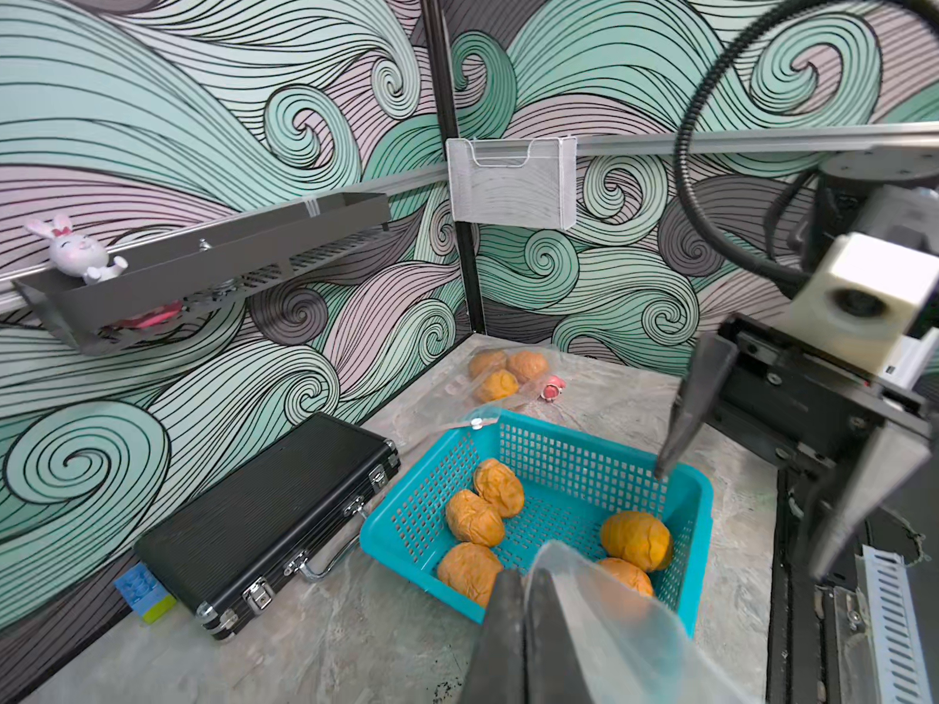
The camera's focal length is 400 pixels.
Is it false that the potato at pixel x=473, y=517 is smaller than the black case at pixel x=227, y=548 in real life?
No.

If you rescaled a life-size picture of the potato to the real size of the black case at pixel x=227, y=548, would it get smaller?
No.

